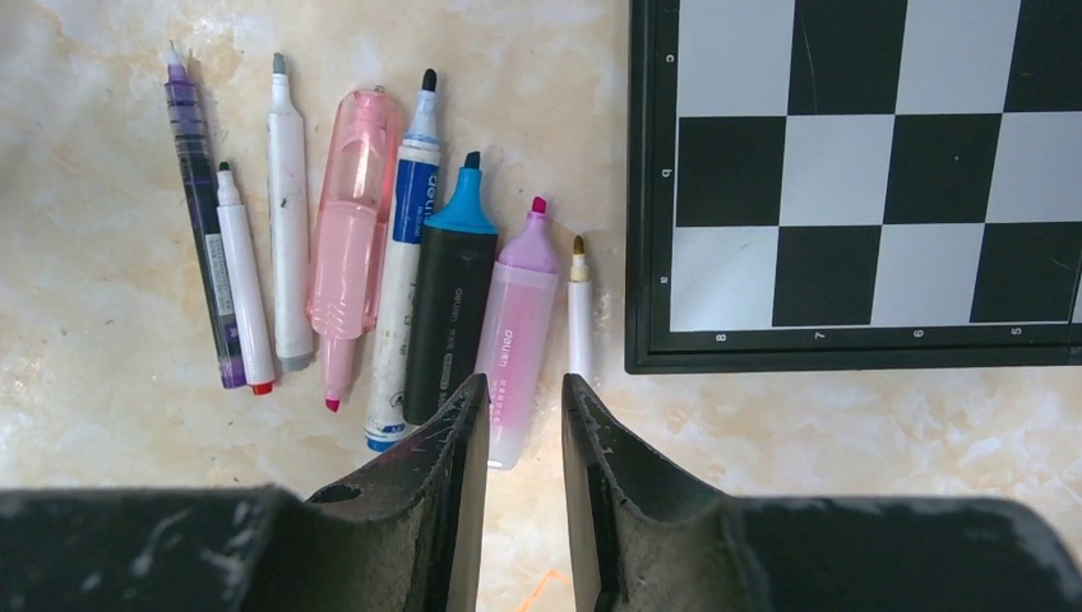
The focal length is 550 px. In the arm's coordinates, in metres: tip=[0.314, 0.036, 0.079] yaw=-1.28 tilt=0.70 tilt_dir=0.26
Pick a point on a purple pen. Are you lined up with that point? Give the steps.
Purple pen: pixel (185, 115)
Going straight down, the gripper lands at: (525, 342)
Offset right in the image ≈ -0.117 m
Offset up in the image ≈ 0.080 m
Image right, in the arm's axes = (cos(yaw), sin(yaw)) = (cos(-1.28), sin(-1.28)) = (0.287, -0.958)
Image up, in the arm's axes = (-sin(yaw), cos(yaw)) = (0.958, 0.287)
Move = offset right * image right + offset up * image up = -0.117 * (0.287, -0.958) + 0.080 * (0.958, 0.287) = (0.043, 0.135) m
Goal = tip + move = (0.314, 0.036) + (0.043, 0.135) = (0.357, 0.171) m
Distance to move = sqrt(0.043^2 + 0.135^2) = 0.142 m
Lined up (within 0.02 m)? 0.142 >= 0.02, so no
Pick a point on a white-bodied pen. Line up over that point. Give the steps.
White-bodied pen: pixel (231, 209)
Going straight down, the gripper lands at: (525, 342)
Offset right in the image ≈ -0.105 m
Offset up in the image ≈ 0.048 m
Image right, in the arm's axes = (cos(yaw), sin(yaw)) = (cos(-1.28), sin(-1.28)) = (0.287, -0.958)
Image up, in the arm's axes = (-sin(yaw), cos(yaw)) = (0.958, 0.287)
Move = offset right * image right + offset up * image up = -0.105 * (0.287, -0.958) + 0.048 * (0.958, 0.287) = (0.016, 0.114) m
Goal = tip + move = (0.314, 0.036) + (0.016, 0.114) = (0.330, 0.150) m
Distance to move = sqrt(0.016^2 + 0.114^2) = 0.115 m
Already lined up (within 0.02 m)? 0.115 >= 0.02, so no
